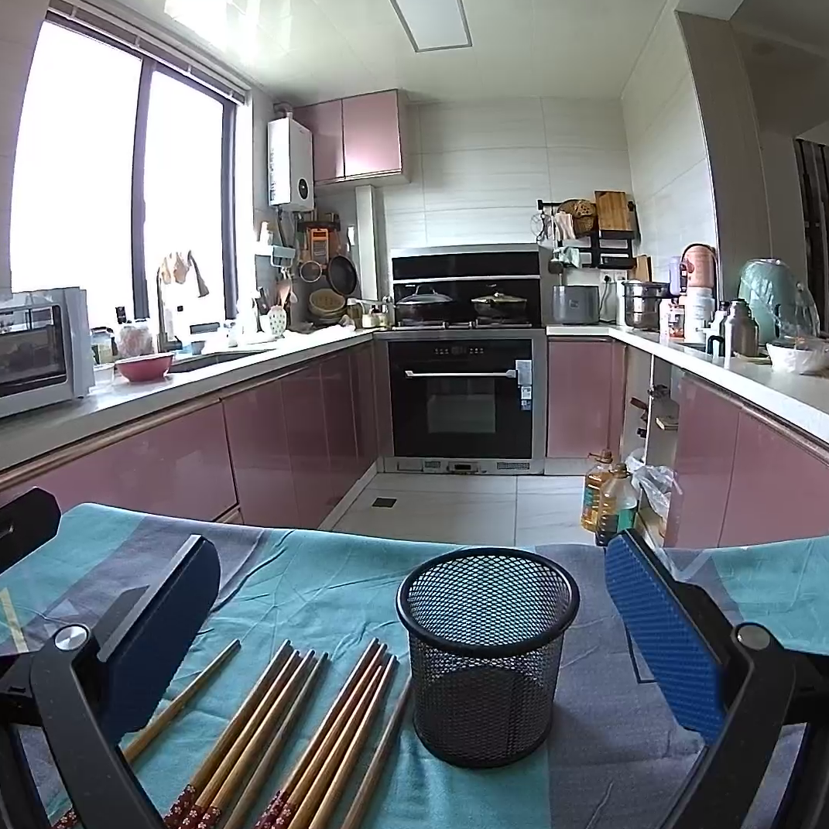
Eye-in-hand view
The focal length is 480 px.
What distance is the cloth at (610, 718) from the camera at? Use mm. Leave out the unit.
210
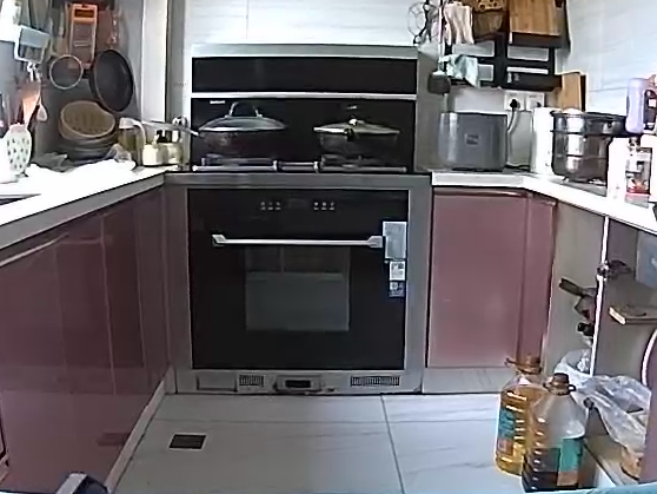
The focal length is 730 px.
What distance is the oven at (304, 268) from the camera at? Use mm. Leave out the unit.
2389
